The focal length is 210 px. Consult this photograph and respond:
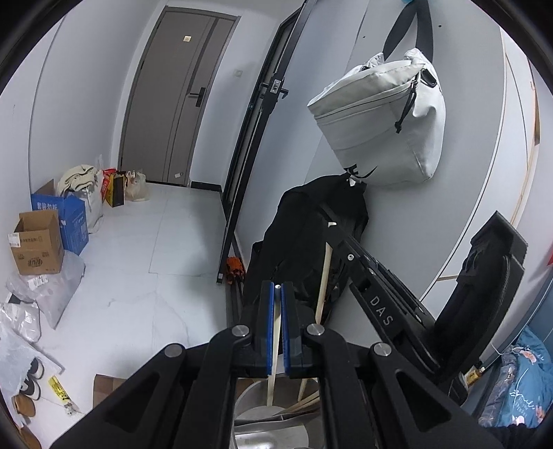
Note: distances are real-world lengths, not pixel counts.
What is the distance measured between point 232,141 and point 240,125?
185mm

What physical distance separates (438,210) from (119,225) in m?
1.63

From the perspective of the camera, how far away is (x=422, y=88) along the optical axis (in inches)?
8.26

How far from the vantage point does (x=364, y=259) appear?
14.4 cm

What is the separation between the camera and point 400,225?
0.37 m

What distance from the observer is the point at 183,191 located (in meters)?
2.05

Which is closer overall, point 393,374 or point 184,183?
point 393,374

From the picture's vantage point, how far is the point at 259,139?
31.01 inches

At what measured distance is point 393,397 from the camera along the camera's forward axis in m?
0.04

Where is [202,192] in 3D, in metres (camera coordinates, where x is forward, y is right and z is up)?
(2.191, -0.792, 0.352)

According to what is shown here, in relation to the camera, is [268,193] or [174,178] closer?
[268,193]

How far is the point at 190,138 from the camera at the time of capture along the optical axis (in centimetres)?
195.4

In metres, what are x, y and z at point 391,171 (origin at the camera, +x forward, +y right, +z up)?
(0.313, 0.191, 0.089)

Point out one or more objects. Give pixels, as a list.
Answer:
- pot (262, 430)
- chopstick (275, 350)

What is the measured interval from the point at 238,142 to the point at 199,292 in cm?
149.2

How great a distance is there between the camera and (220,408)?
0.04 metres

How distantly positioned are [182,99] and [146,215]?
1211 mm

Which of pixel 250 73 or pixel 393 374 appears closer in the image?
pixel 393 374
